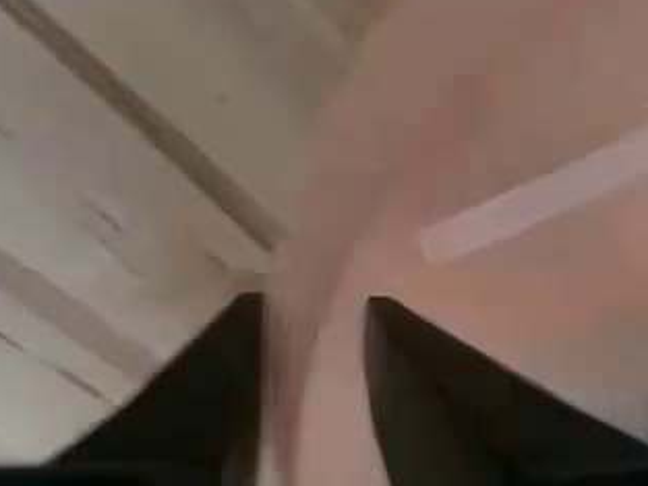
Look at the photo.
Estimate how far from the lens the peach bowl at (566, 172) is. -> 16.2 centimetres
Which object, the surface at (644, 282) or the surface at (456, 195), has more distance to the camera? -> the surface at (644, 282)
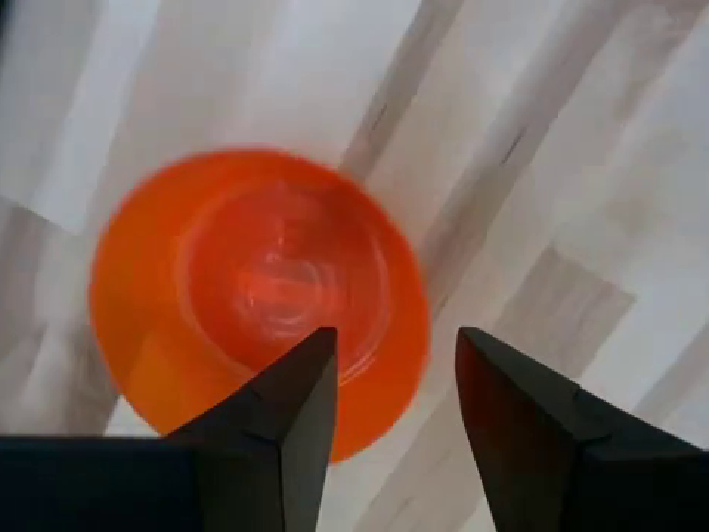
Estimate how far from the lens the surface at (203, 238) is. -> 19.9 centimetres
